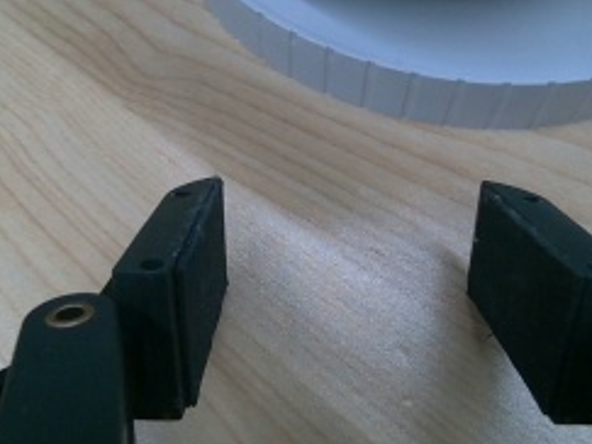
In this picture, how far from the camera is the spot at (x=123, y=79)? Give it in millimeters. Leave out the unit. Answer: 135
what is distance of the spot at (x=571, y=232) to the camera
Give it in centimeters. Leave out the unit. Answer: 7.5
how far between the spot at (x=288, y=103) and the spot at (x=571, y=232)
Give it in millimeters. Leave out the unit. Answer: 76
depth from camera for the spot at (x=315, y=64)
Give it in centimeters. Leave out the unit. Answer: 12.5
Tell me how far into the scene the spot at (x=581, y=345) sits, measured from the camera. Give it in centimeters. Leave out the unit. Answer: 6.9
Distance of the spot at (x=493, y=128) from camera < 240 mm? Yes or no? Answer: Yes.
